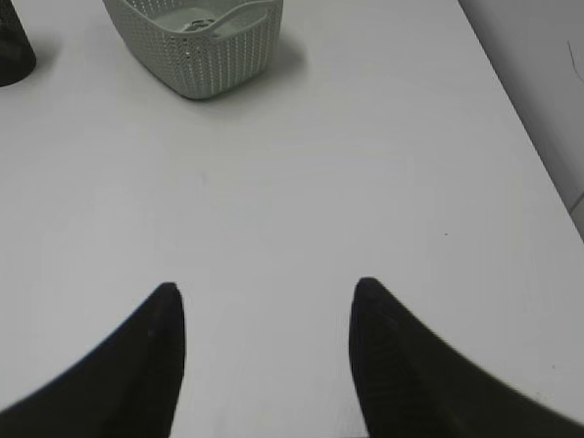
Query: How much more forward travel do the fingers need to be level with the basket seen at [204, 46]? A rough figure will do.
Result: 0.39 m
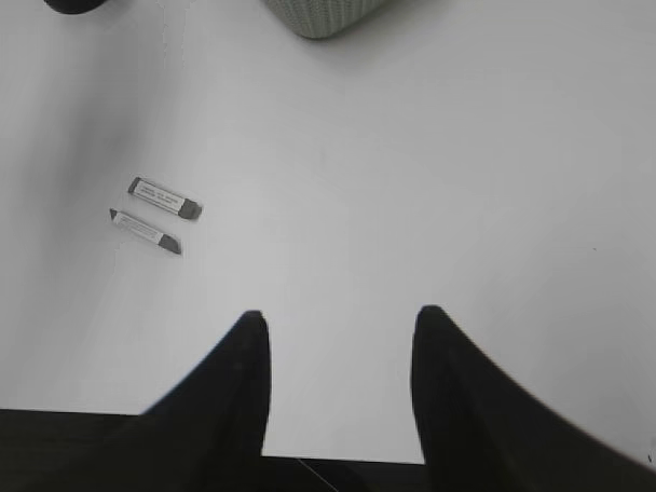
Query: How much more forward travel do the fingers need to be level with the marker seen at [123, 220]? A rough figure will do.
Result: 0.30 m
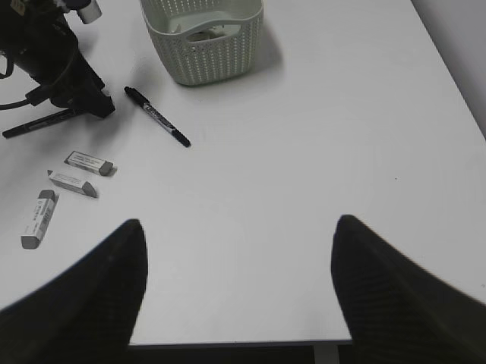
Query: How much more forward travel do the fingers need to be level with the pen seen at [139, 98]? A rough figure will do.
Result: 0.39 m
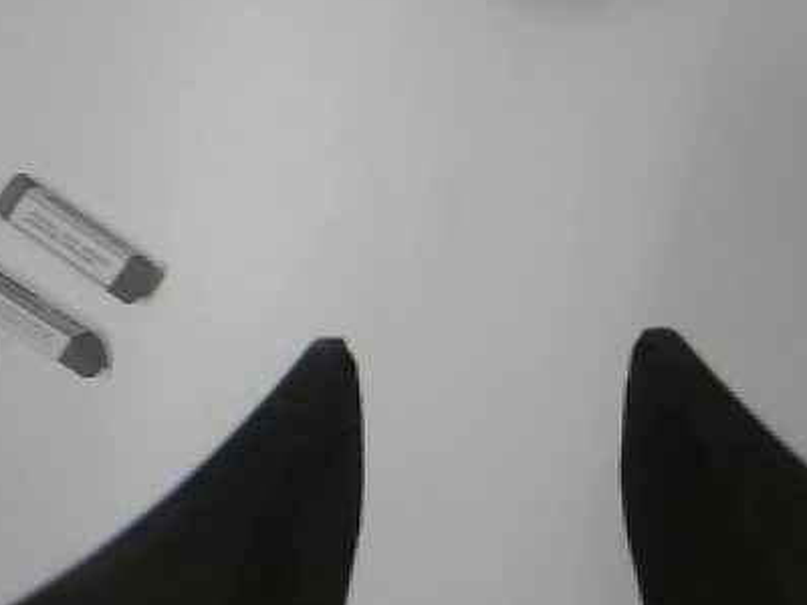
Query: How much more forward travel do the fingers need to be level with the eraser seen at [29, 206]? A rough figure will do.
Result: 0.23 m
